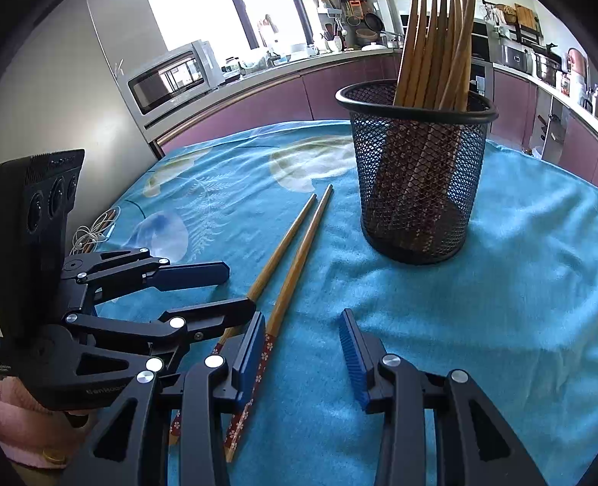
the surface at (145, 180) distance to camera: 42.1 centimetres
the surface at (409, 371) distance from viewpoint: 6.6 centimetres
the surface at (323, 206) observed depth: 19.5 centimetres
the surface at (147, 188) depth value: 37.6 centimetres
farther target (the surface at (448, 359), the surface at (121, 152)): the surface at (121, 152)
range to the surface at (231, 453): 8.0 centimetres
